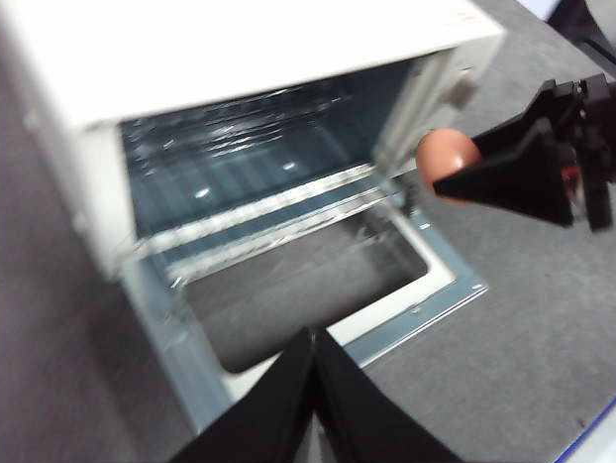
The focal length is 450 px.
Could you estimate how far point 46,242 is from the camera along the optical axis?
40.3 cm

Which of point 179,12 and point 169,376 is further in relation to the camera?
point 169,376

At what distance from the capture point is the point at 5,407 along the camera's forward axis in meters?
0.324

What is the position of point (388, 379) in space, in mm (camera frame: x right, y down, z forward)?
(73, 133, 406)

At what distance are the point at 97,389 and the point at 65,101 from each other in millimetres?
222

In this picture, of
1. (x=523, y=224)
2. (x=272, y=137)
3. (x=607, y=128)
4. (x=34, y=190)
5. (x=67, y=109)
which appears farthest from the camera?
(x=523, y=224)

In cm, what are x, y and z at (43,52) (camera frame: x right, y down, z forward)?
(-14.3, -9.7, 24.6)

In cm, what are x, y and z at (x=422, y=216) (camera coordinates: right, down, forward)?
(12.2, -1.6, 47.6)

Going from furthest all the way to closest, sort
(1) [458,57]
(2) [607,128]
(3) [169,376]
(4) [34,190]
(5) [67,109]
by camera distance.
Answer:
(4) [34,190] > (1) [458,57] > (3) [169,376] > (2) [607,128] > (5) [67,109]

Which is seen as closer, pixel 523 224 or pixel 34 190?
pixel 34 190

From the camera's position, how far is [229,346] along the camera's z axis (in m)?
0.390

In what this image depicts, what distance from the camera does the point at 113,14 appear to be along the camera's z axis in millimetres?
276

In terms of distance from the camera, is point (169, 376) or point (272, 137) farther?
point (272, 137)

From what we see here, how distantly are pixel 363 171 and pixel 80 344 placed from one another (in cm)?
31.0

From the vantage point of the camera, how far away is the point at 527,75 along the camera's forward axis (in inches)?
31.09

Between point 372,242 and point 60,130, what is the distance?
1.079ft

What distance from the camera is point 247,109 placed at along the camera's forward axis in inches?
19.10

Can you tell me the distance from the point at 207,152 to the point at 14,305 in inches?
8.80

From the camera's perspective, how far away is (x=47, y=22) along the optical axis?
0.849 feet

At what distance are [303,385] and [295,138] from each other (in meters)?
0.453

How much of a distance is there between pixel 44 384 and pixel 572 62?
3.236ft

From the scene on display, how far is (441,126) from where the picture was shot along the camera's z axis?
1.554ft

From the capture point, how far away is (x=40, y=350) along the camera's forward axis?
35.2 cm
